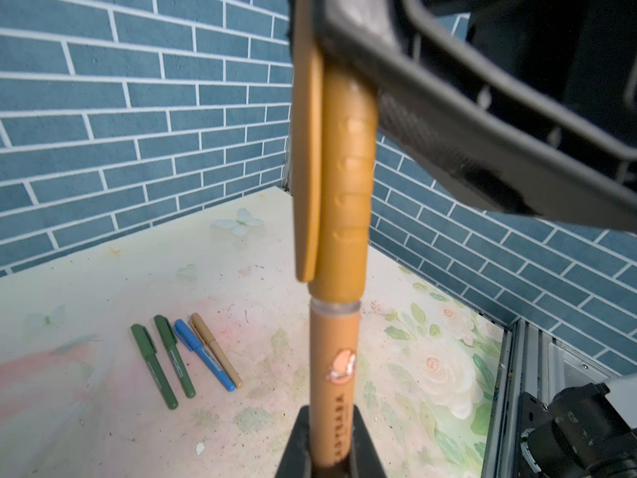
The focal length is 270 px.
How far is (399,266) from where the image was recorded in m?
0.67

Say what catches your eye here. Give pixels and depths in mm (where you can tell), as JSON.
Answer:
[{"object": "golden-brown pen", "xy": [333, 363], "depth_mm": 58}, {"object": "amber cap", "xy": [345, 186]}, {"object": "tabletop", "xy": [78, 298], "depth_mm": 421}]

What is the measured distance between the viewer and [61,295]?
0.42 meters

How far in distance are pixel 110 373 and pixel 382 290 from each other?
1.575ft

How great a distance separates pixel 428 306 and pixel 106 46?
0.69 metres

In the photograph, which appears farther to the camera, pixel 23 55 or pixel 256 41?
pixel 256 41

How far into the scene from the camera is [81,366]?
34.8cm

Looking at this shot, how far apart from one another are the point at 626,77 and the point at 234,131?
67.6 centimetres

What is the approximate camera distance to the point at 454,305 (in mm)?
599

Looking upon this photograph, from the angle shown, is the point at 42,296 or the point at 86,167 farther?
the point at 86,167

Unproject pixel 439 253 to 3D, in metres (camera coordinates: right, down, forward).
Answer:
(0.313, 0.039, 0.680)

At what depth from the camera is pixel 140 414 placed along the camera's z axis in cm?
31.9

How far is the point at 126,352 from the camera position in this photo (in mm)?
373

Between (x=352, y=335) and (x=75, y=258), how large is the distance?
596 mm

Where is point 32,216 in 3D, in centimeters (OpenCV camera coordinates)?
(-43.5, -3.1, 42.7)

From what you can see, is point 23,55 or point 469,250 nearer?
point 23,55

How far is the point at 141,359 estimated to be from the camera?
37.1cm

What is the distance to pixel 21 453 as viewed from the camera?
272mm
